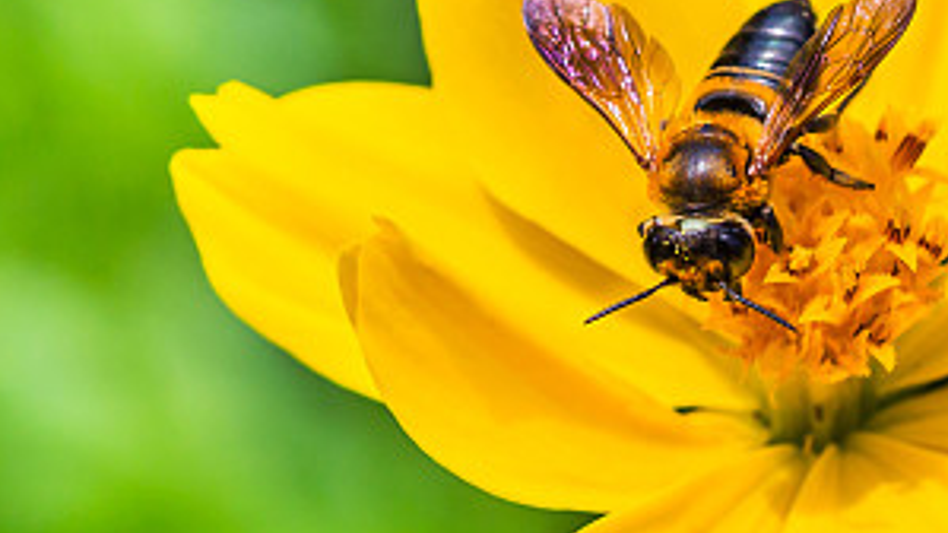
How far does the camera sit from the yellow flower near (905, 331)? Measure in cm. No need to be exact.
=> about 13 centimeters
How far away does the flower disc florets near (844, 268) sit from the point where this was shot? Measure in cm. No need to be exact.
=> about 13 centimeters
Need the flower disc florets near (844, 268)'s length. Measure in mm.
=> about 14 millimeters
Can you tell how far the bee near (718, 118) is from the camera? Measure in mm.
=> about 128 millimeters
